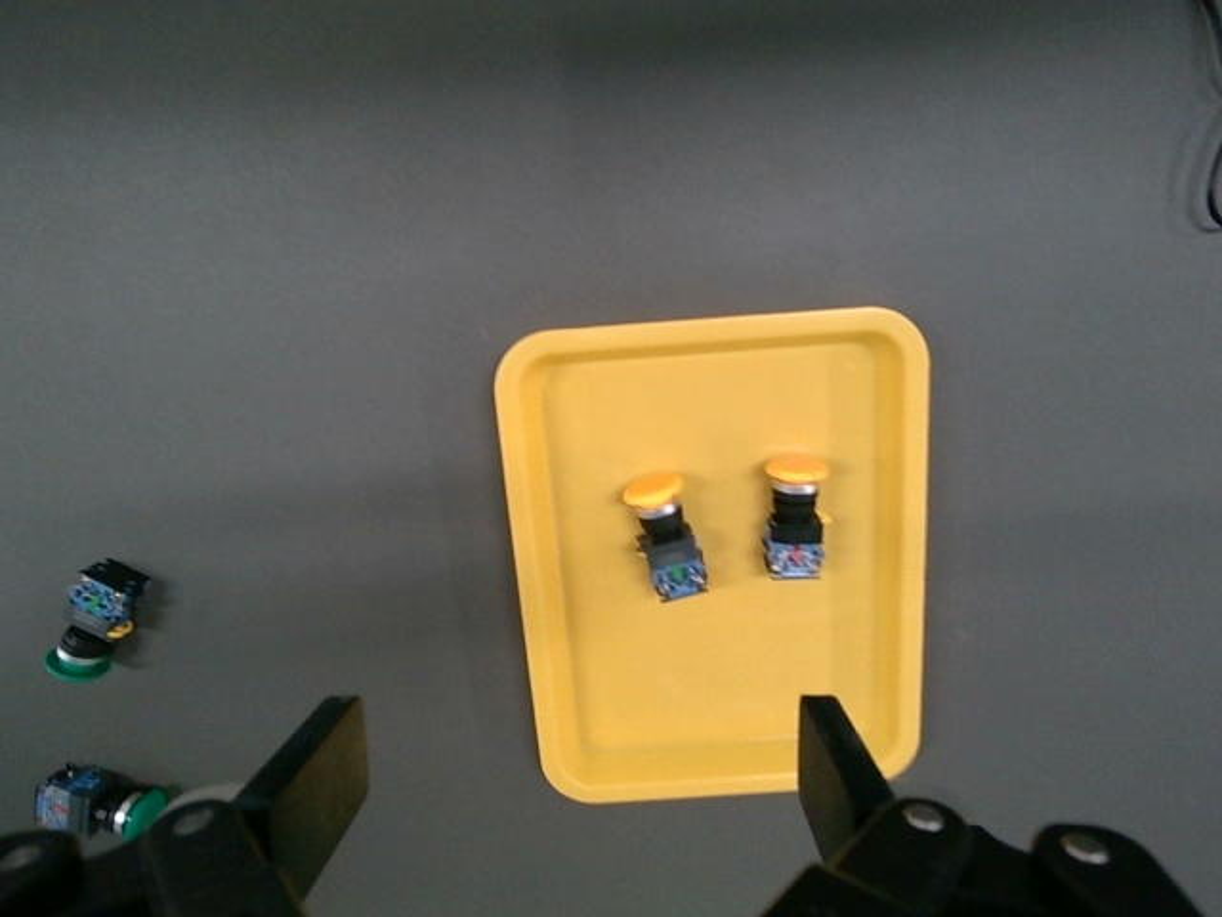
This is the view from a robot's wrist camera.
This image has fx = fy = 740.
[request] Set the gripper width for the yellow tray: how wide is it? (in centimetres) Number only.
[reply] 26.6
